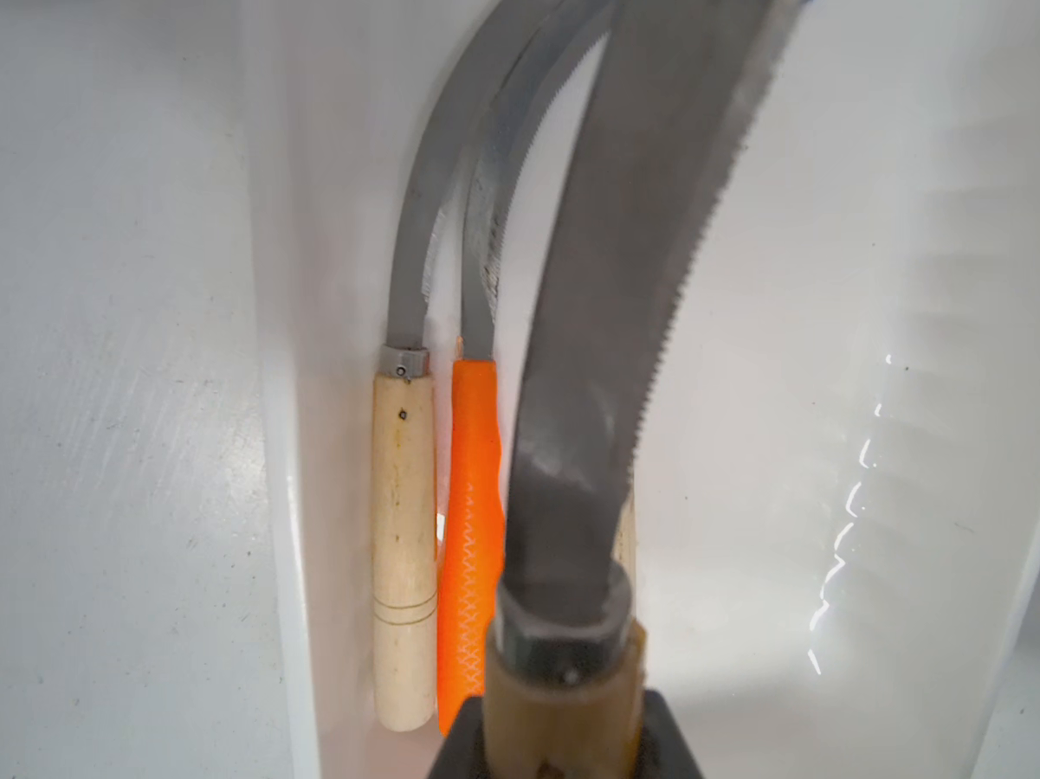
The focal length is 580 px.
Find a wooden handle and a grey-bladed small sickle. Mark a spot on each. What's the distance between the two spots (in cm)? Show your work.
Wooden handle: pixel (403, 400), depth: about 20.1 cm
Grey-bladed small sickle: pixel (581, 17), depth: about 19.0 cm
Difference in the image plane: about 13.3 cm
Depth difference = 20.1 - 19.0 = 1.1 cm
Total distance = sqrt(difference in the image plane^2 + depth difference^2) = sqrt(13.3^2 + 1.1^2) = 13.3 cm
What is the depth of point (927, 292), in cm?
23.2
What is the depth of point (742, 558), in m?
0.261
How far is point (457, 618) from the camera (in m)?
0.225
